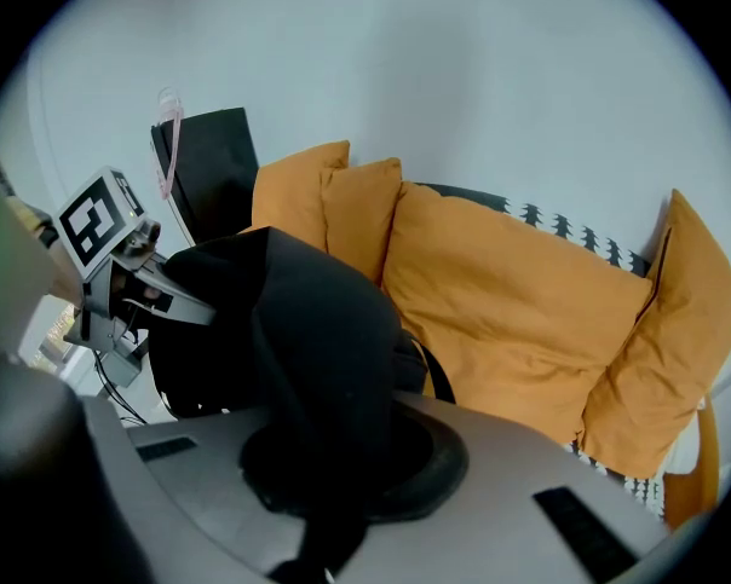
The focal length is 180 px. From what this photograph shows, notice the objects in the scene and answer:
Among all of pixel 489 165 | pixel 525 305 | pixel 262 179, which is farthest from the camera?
pixel 262 179

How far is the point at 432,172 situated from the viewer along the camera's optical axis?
35.8 cm

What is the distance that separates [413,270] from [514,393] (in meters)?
0.263

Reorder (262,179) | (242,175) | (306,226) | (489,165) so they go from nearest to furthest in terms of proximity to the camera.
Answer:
(489,165) < (306,226) < (262,179) < (242,175)

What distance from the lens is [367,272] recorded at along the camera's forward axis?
40.7cm

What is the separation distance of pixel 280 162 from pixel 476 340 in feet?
2.196

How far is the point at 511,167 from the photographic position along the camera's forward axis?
26.0cm

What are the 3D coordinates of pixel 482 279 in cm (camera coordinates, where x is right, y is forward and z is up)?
(17.3, 24.5, 1.8)

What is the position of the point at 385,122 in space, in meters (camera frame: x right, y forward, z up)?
(0.047, 0.333, 0.393)

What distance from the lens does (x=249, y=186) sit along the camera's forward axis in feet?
2.120

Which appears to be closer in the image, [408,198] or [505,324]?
[505,324]

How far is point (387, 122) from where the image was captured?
33.1 centimetres

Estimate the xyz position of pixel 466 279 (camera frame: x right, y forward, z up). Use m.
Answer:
(0.154, 0.259, 0.018)

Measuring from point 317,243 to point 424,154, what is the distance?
0.330 metres

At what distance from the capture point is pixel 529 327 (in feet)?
0.700

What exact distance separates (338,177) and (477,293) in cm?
36.2

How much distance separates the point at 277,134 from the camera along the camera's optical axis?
0.493m

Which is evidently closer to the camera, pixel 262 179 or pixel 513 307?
pixel 513 307

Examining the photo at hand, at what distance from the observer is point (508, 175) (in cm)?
27.2

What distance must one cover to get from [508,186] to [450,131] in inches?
6.42

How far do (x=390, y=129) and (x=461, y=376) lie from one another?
523 millimetres

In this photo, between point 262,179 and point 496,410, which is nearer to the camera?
point 496,410

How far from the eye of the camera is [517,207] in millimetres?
277
